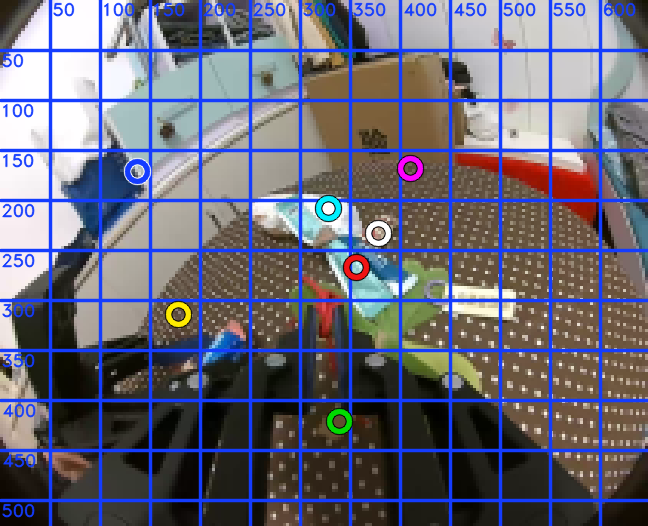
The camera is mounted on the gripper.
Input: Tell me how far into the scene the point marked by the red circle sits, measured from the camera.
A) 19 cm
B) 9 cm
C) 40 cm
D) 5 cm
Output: A
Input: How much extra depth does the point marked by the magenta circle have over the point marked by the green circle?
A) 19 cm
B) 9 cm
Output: A
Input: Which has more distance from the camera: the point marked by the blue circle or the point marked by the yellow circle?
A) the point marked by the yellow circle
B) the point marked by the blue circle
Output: B
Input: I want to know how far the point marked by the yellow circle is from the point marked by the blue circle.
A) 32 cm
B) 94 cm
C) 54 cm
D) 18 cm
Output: C
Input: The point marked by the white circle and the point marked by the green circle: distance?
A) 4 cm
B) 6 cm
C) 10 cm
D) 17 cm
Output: D
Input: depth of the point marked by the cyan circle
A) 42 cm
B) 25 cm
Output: B
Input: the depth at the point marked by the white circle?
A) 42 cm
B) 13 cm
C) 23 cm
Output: C
